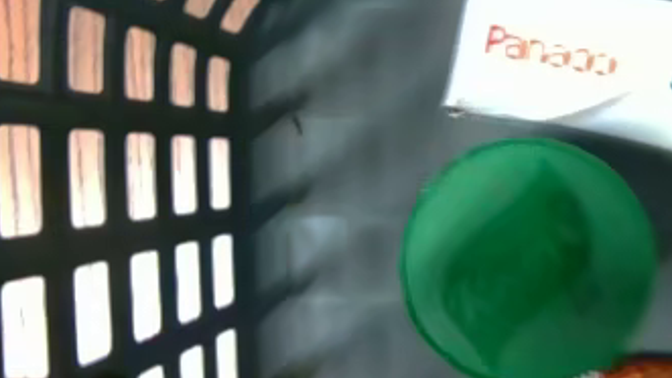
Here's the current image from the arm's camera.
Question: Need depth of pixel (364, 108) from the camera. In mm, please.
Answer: ~254 millimeters

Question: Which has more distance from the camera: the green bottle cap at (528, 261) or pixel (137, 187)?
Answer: Pixel (137, 187)

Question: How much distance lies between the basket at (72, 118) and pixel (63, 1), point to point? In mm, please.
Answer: ~28 millimeters

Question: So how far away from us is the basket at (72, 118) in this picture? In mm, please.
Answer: ~172 millimeters

